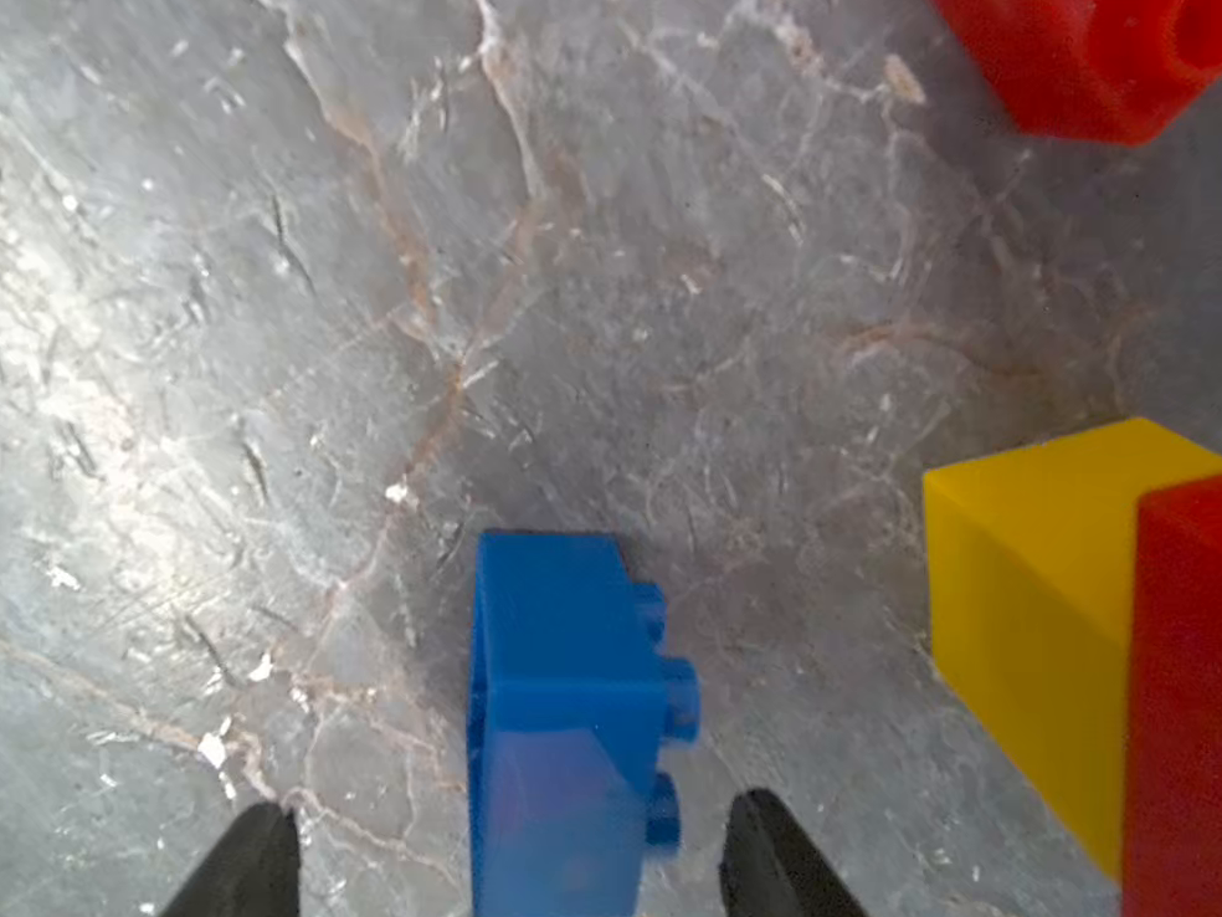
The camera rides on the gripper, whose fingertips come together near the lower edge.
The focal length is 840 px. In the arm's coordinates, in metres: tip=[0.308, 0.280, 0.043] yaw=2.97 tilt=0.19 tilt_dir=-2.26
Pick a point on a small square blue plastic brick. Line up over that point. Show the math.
Small square blue plastic brick: pixel (579, 700)
Where the gripper would land: (512, 865)
Error right in the picture: about 0.007 m
Error up in the picture: about 0.022 m
Picture right, in the arm's axes = (cos(yaw), sin(yaw)) = (cos(2.97), sin(2.97)) = (-0.985, 0.171)
Picture up, in the arm's axes = (-sin(yaw), cos(yaw)) = (-0.171, -0.985)
Move = error right * picture right + error up * picture up = 0.007 * (-0.985, 0.171) + 0.022 * (-0.171, -0.985) = (-0.011, -0.020) m
Target = tip + move = (0.308, 0.280) + (-0.011, -0.020) = (0.297, 0.260) m
Distance to move = sqrt((-0.011)^2 + (-0.020)^2) = 0.023 m
Lined up already (within 0.02 m)? 0.023 >= 0.02, so no
